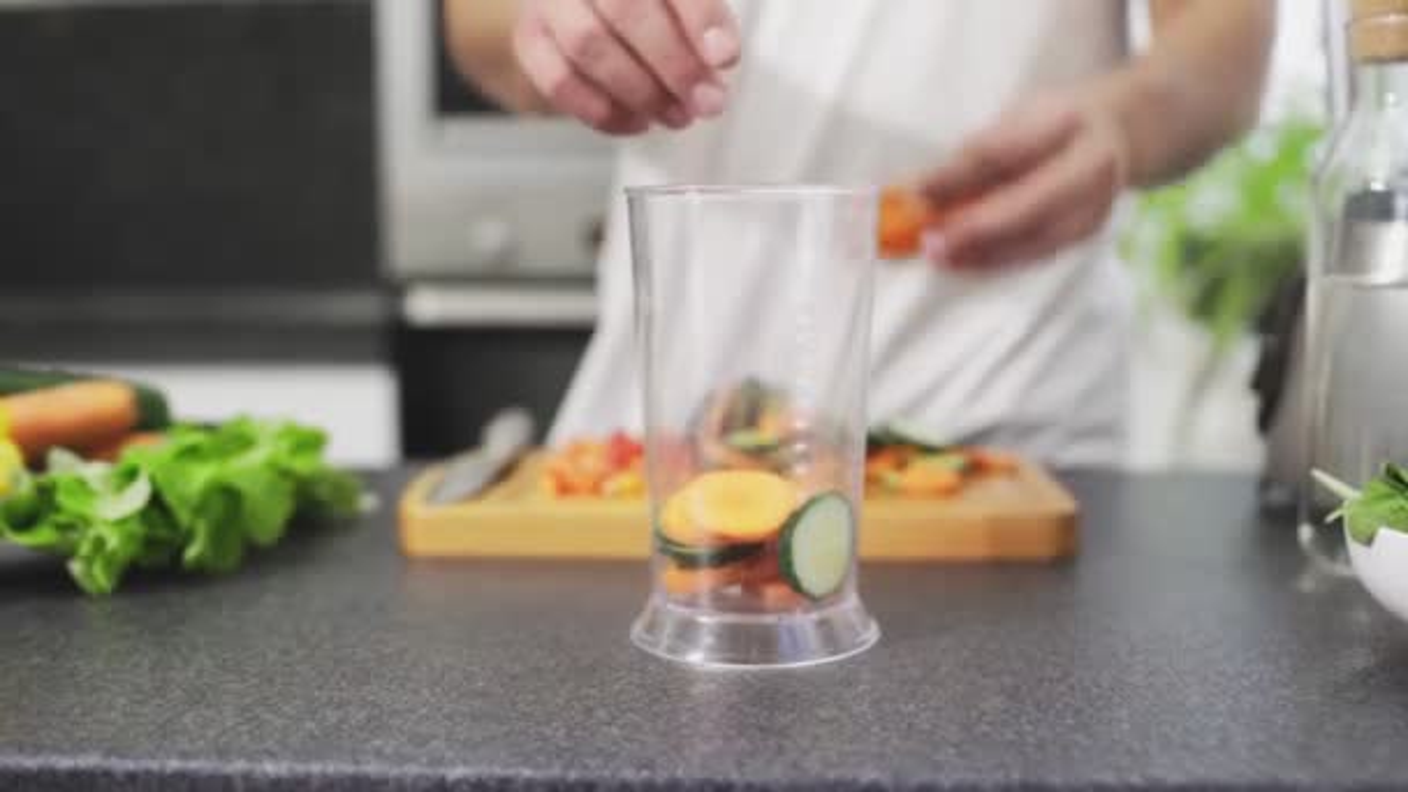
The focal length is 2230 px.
Question: How much is the width of the transparent blender pitcher?
Answer: I'd say 8.7 cm.

Question: Actual length of the chopped vegetable at (739, 503), please.
Answer: 4.4 cm, roughly.

Question: I'd like the real length of the wooden cutting board, please.
Answer: Best guess, 32.6 cm.

Question: Need the farther of the kitchen knife and the cucumber slice at (705, 554) from the camera.
Answer: That's the kitchen knife.

Question: Range to the chopped vegetable at (739, 503)?
Answer: Maybe 88.8 cm.

